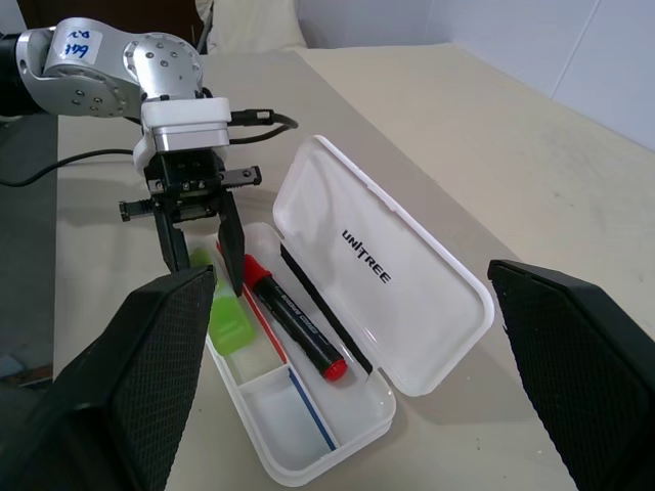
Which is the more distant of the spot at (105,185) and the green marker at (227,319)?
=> the spot at (105,185)
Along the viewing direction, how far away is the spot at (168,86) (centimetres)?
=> 27.9cm
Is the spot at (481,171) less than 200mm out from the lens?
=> no
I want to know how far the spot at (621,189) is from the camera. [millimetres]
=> 492mm
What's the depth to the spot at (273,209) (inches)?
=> 14.1in
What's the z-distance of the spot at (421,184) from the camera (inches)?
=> 18.0in
